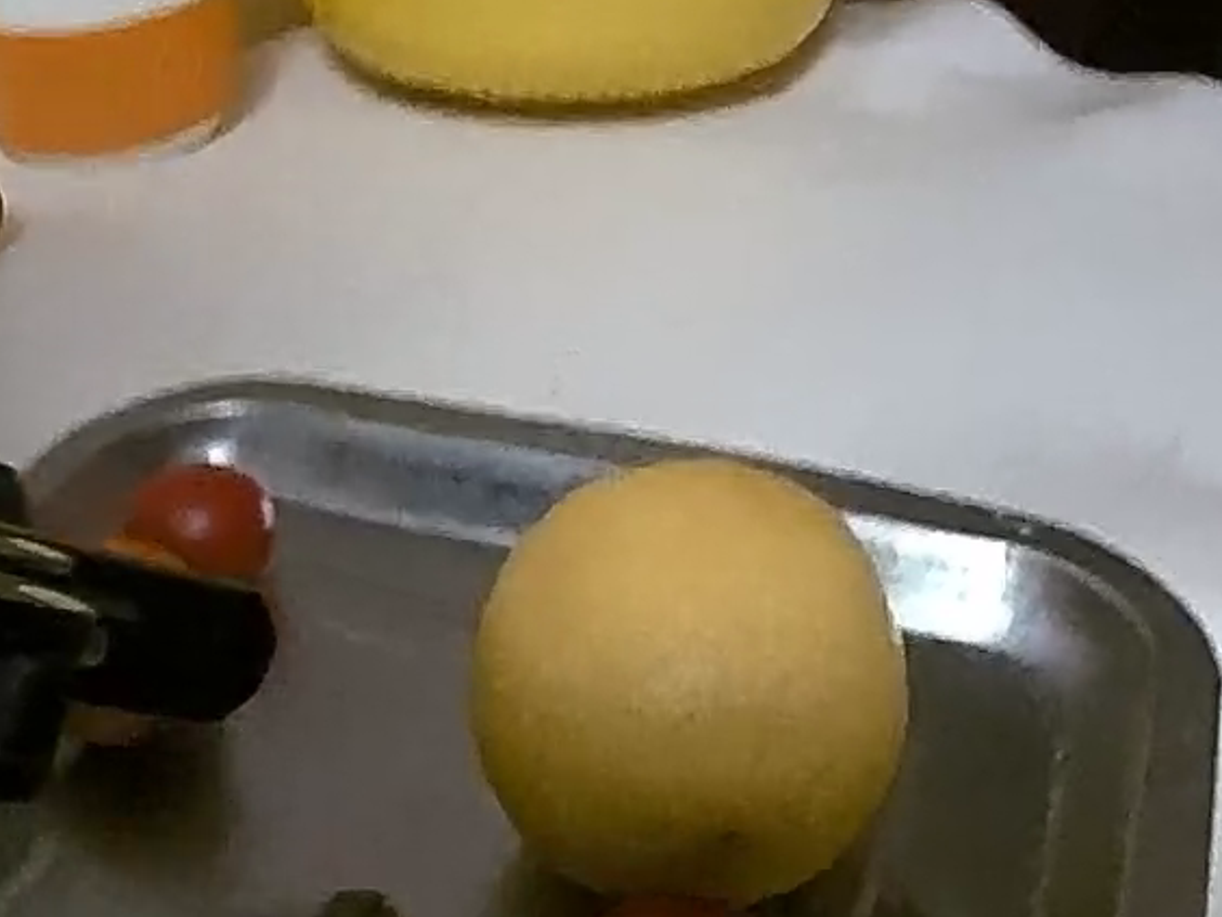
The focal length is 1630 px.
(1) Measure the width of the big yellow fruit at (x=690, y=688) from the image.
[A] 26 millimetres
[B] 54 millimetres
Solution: [B]
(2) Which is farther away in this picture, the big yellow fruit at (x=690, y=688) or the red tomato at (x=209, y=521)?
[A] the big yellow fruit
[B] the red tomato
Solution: [B]
